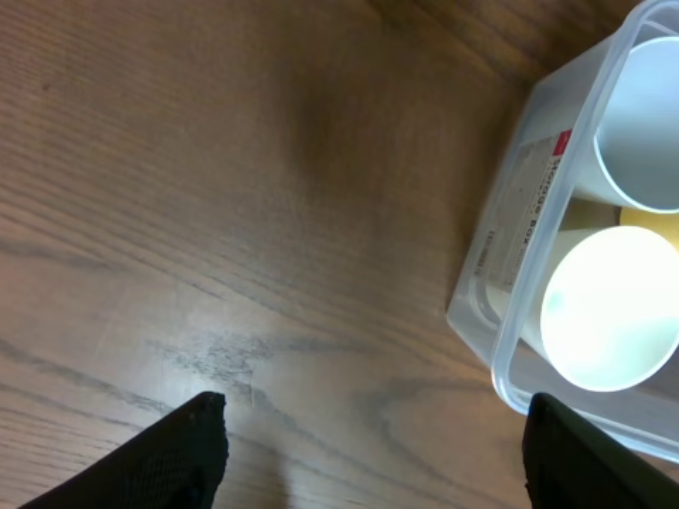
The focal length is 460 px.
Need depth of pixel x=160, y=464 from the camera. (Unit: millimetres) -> 70mm.
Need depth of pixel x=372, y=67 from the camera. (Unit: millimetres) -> 264mm.
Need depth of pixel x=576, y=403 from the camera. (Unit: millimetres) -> 204mm.
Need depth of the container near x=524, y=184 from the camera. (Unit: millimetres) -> 242mm.
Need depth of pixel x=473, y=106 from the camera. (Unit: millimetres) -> 273mm.
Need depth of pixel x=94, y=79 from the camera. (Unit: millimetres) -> 249mm.
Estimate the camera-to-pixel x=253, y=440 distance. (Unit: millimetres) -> 279mm.
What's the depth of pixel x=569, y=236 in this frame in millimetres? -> 196mm.
